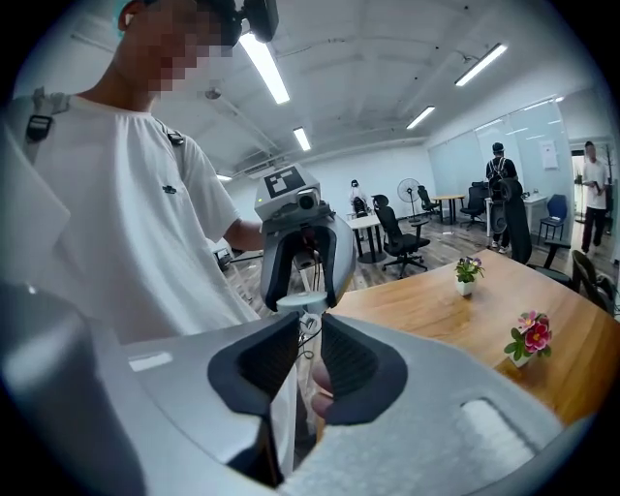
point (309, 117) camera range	320 cm.
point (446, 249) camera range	201 cm.
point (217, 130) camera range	254 cm.
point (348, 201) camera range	467 cm.
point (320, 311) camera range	11 cm.
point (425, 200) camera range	379 cm.
